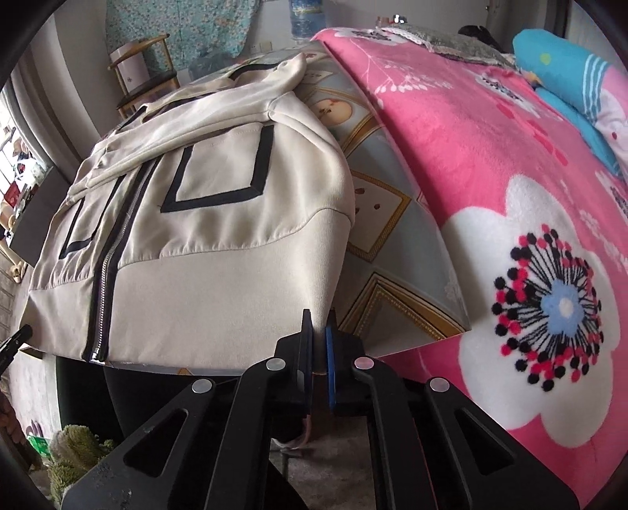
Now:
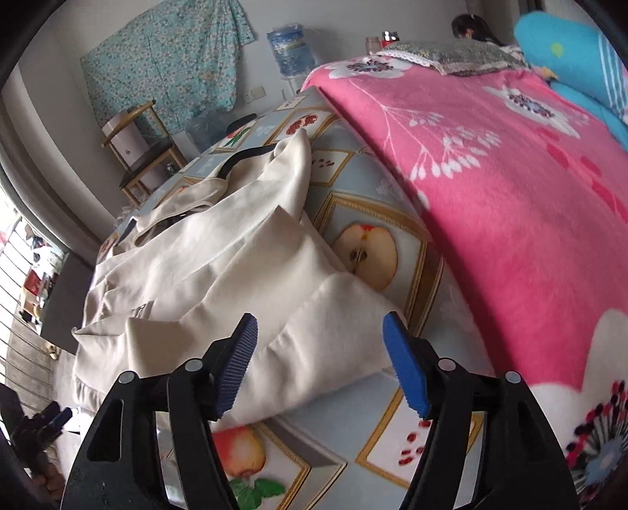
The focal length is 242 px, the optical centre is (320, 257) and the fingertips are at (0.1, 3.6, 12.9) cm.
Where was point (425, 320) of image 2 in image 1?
[364, 139]
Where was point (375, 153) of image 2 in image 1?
[353, 79]
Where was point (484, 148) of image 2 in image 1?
[436, 85]
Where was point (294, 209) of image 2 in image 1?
[286, 90]
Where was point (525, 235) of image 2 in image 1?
[450, 119]
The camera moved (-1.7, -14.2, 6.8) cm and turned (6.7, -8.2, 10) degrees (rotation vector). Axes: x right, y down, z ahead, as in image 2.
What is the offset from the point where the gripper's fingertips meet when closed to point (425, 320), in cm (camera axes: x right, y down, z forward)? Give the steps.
Match in image 1: (364, 139)
Lens distortion: too large to triangulate
Depth ~ 15.3 cm
Right of the camera ~ 7.3 cm
Down from the camera ~ 4.4 cm
From the fingertips = (right, down, depth) - fingertips = (7.3, 4.4, 15.3) - (0.1, 3.6, 12.9) = (7.2, 0.8, 2.4) cm
Between the fingers? no
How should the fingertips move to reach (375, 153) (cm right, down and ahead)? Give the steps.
Match in image 1: (353, 79)
Lens distortion: too large to triangulate
Depth ~ 30.9 cm
Right of the camera ~ 7.7 cm
Down from the camera ~ -14.5 cm
From the fingertips = (right, down, depth) - fingertips = (7.7, -14.5, 30.9) - (0.1, 3.6, 12.9) = (7.6, -18.1, 18.0) cm
Between the fingers? no
